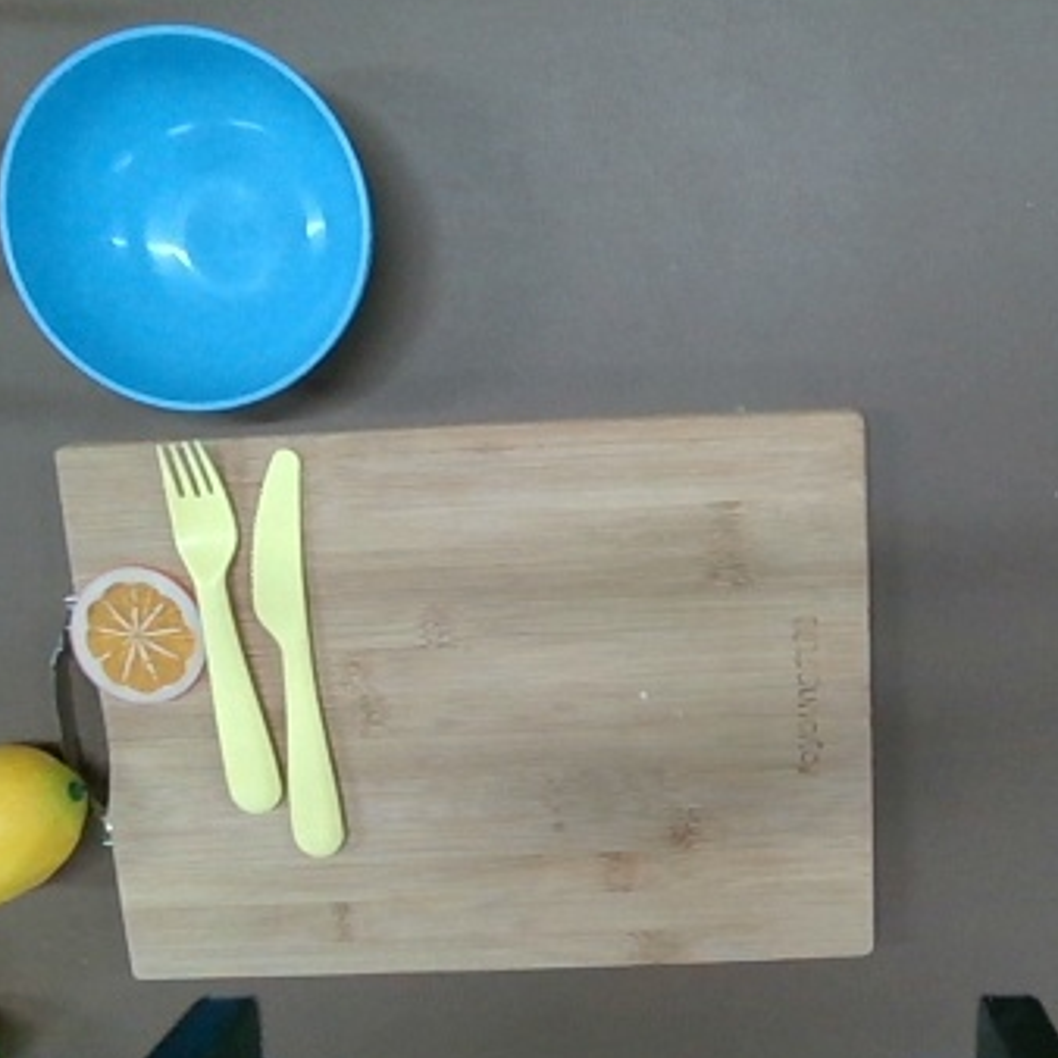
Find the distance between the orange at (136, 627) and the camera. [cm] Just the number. 49.9
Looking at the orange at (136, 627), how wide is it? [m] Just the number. 0.054
